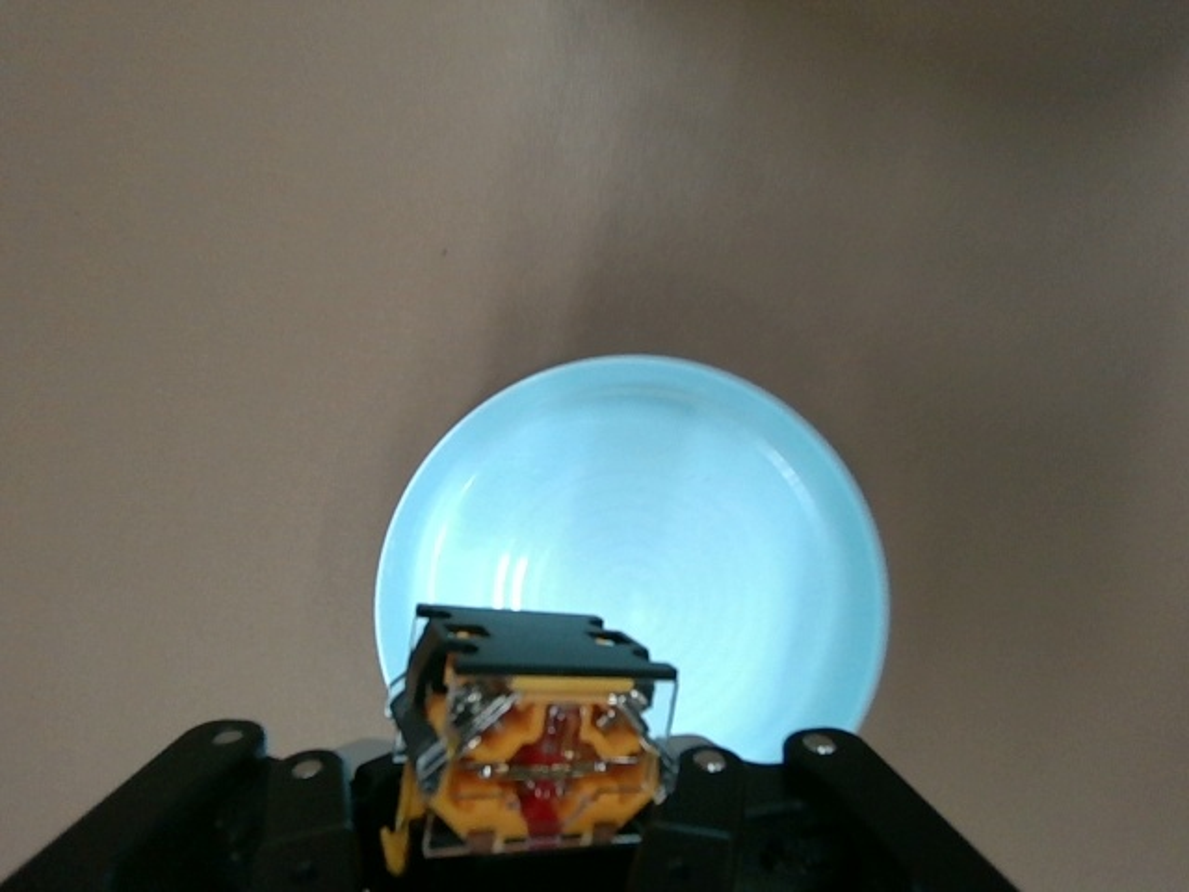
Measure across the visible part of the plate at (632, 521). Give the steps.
True size: about 18.0 cm
Edge pixels: (404, 494), (886, 595)
Size in pixels = sqrt((886 - 404)^2 + (595 - 494)^2) = 492 px
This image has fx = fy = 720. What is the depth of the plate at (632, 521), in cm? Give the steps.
Depth = focal length * true size / size in pixels = 720 * 18.0 / 492 = 26.3 cm
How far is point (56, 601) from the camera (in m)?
0.28
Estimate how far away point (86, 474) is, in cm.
27.6
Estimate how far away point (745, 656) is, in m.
0.28
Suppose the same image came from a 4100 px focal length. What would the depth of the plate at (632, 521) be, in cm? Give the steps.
Depth = focal length * true size / size in pixels = 4100 * 18.0 / 492 = 150.0 cm
